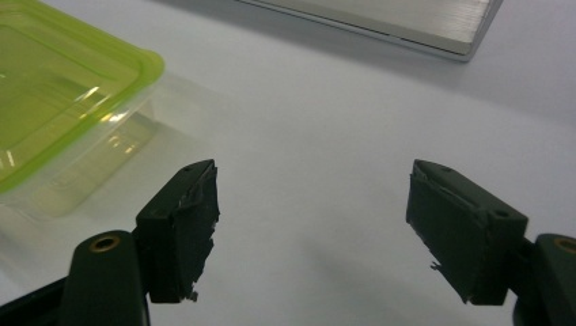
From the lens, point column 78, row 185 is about 17.6 centimeters away.
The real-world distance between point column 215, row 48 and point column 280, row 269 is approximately 19.8 centimeters.
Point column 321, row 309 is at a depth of 13.2 centimeters.
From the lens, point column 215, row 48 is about 25.6 centimeters away.
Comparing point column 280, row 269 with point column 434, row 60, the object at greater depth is point column 434, row 60.
